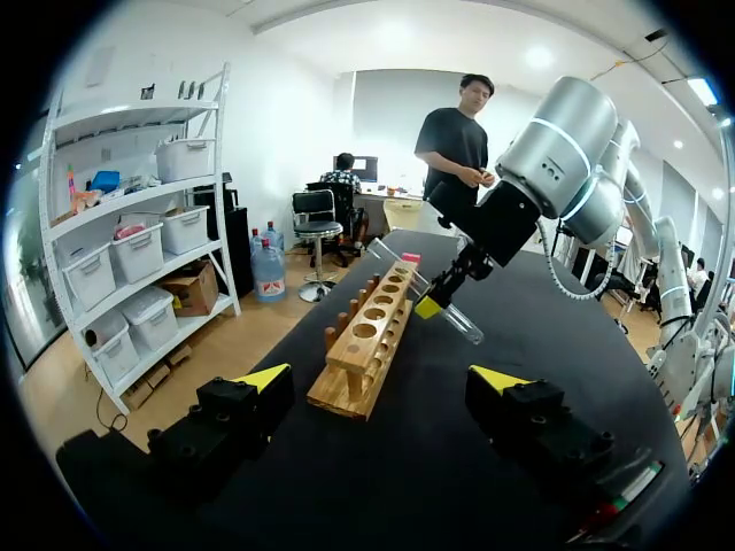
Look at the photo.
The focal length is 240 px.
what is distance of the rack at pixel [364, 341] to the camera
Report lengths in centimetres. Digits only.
20.9
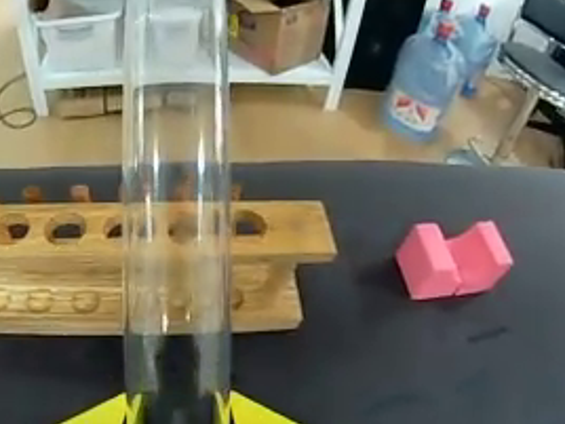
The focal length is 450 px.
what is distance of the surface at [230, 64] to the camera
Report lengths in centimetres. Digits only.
158.2
